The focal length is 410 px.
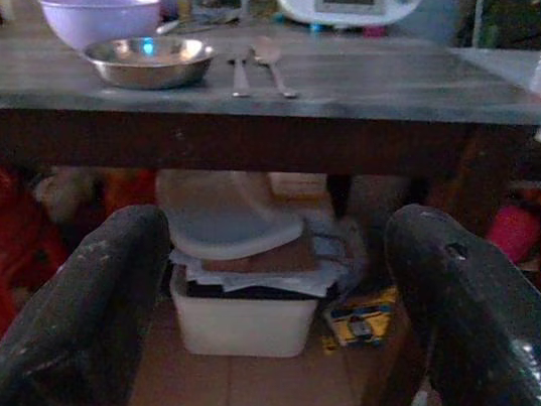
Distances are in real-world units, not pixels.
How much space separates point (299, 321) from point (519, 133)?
586 millimetres

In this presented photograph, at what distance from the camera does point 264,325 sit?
2.855 feet

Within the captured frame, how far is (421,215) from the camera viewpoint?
0.094m

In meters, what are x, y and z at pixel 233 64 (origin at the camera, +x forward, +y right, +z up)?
(0.493, -0.045, 0.165)

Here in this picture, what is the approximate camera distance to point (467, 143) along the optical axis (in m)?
0.434

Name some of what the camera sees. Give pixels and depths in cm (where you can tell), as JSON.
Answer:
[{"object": "fork", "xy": [240, 71], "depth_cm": 46.8}, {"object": "purple bowl", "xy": [100, 15]}, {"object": "spoon", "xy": [270, 59], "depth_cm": 51.1}, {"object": "steel bowl", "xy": [149, 61]}]

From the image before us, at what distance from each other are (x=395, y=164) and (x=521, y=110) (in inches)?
4.97

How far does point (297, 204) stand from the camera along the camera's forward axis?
991mm

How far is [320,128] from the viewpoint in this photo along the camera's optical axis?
0.414 metres

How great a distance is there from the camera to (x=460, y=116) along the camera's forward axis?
1.323 ft

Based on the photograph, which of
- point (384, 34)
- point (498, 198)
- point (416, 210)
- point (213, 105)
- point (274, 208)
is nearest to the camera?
point (416, 210)

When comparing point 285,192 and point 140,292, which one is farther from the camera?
point 285,192

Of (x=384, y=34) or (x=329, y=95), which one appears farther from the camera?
(x=384, y=34)

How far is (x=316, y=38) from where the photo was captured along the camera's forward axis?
0.681 metres

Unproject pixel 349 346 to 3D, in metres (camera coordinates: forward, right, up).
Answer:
(0.993, 0.189, -0.345)

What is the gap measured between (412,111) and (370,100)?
41mm

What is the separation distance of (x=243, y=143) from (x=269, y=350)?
641 millimetres

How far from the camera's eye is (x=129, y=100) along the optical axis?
382mm
